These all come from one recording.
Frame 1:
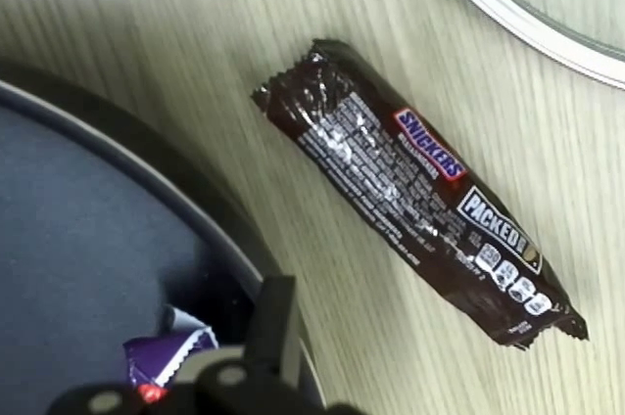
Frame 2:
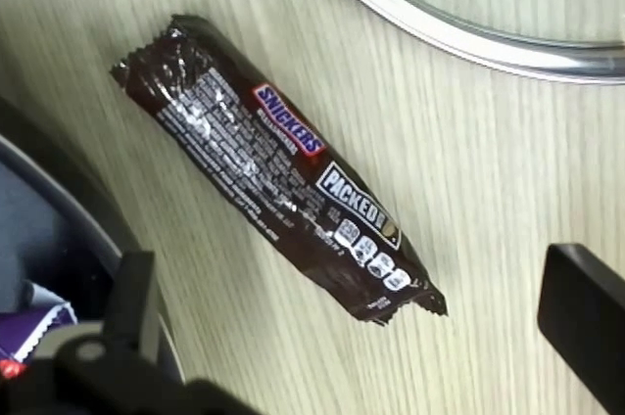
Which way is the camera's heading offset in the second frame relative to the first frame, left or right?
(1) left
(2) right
2
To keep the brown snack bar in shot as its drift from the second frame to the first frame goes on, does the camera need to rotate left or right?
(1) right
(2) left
1
